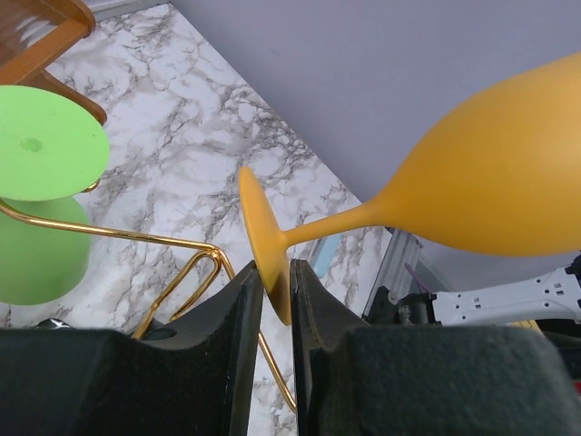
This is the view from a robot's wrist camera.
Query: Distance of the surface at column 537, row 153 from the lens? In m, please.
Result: 0.125
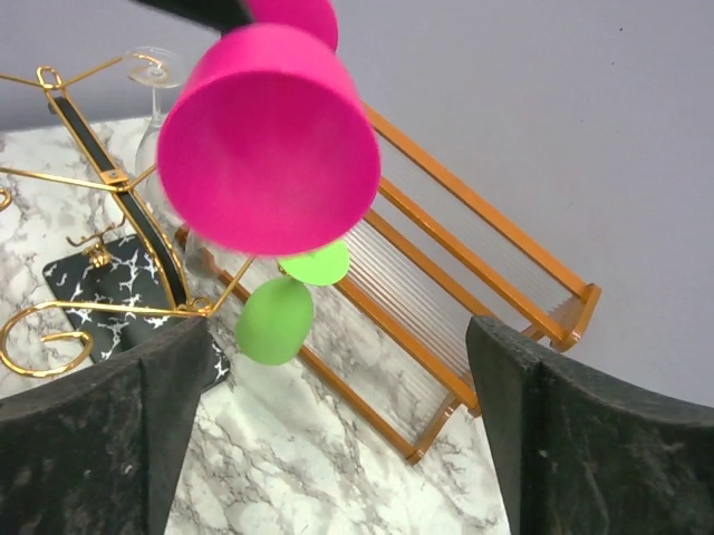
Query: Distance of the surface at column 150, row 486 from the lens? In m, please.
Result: 0.104
